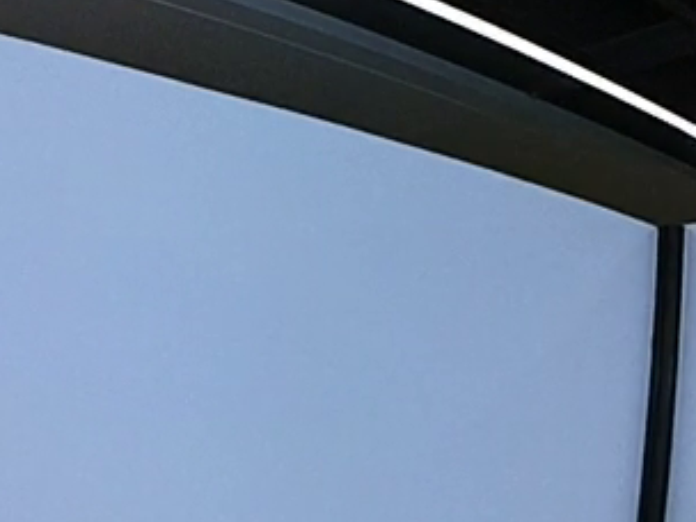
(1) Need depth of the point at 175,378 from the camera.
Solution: 70.2 cm.
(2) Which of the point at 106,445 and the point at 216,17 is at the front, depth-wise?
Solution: The point at 106,445.
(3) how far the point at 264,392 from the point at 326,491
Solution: 12.3 cm.
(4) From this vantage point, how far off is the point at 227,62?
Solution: 286.9 cm.
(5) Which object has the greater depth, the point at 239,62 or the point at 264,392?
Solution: The point at 239,62.
